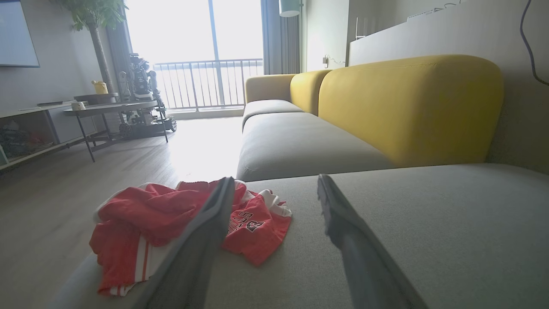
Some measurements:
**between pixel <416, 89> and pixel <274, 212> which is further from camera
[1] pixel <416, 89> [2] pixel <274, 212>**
1

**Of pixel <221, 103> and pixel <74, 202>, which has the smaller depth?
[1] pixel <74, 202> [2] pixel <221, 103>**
1

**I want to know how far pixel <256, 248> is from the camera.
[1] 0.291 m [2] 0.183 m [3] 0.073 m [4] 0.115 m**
1

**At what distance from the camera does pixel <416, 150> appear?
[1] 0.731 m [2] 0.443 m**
1

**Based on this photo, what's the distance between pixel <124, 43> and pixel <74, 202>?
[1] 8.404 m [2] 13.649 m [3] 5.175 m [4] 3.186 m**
4

